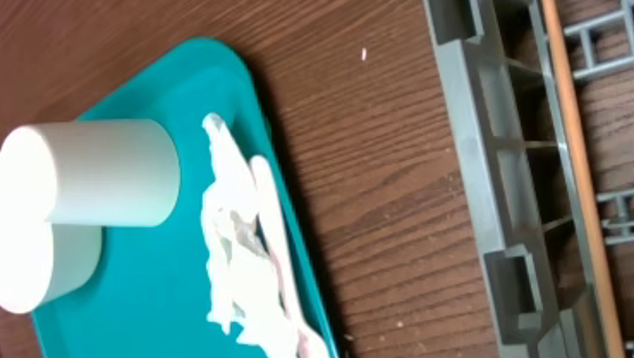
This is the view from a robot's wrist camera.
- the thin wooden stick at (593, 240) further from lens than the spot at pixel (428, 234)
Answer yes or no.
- no
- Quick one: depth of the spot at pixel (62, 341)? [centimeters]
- Somewhere near 49.1 centimeters.
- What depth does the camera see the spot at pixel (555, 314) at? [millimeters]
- Roughly 181 millimeters.
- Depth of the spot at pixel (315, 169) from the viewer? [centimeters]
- The spot at pixel (315, 169) sits about 33.0 centimeters away.
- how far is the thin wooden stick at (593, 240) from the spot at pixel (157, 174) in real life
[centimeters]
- Around 27.3 centimeters.
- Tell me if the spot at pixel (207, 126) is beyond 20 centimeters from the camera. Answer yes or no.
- yes
